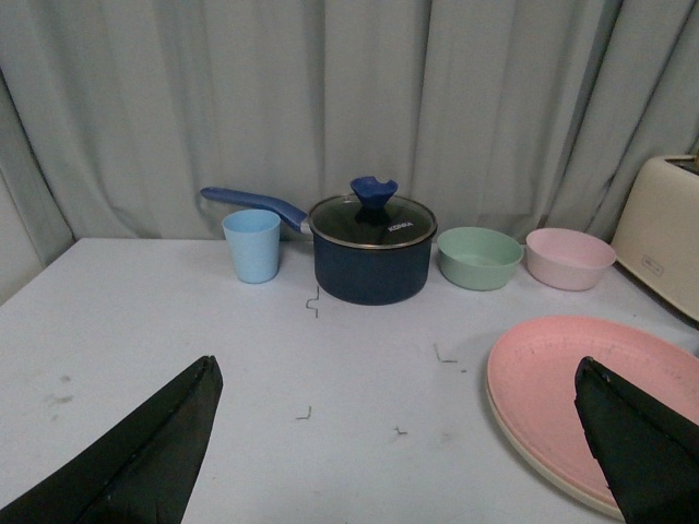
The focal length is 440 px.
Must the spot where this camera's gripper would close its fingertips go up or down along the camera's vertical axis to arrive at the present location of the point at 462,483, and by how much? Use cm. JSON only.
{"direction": "down", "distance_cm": 15.4}

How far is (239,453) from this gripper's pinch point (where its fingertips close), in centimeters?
32.4

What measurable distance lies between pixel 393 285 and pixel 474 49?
30.4cm

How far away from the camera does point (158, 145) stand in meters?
0.587

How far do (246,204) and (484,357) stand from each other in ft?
1.236

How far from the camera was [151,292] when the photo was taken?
0.585m

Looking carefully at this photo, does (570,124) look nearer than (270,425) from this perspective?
No

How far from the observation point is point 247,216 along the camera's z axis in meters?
0.604

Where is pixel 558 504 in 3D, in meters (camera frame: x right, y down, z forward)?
(0.163, 0.185, 0.337)

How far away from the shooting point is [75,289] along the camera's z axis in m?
0.585

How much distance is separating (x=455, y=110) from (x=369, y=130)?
0.116 m

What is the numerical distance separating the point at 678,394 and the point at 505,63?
416 millimetres

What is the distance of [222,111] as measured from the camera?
0.566 m

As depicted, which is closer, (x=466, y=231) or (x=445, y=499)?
(x=445, y=499)

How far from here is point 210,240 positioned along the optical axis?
0.707 meters

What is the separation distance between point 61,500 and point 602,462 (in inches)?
3.88

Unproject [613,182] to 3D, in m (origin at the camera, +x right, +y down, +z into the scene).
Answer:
(0.392, -0.127, 0.642)

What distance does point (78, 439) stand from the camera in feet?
1.264

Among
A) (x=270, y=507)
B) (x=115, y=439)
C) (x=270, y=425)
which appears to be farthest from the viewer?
(x=270, y=425)

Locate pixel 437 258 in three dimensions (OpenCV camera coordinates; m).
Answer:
(0.136, -0.016, 0.673)

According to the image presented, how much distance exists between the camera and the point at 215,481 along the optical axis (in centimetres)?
35.2

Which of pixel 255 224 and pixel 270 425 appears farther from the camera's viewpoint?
pixel 255 224

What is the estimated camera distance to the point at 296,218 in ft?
1.979

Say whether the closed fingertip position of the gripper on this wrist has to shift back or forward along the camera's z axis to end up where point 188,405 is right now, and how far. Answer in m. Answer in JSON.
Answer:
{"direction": "back", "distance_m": 0.018}

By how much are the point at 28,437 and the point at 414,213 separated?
477mm

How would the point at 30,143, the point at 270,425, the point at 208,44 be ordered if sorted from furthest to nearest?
1. the point at 30,143
2. the point at 208,44
3. the point at 270,425

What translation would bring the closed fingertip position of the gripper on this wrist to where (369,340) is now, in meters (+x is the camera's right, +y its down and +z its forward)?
(0.015, 0.062, 0.407)
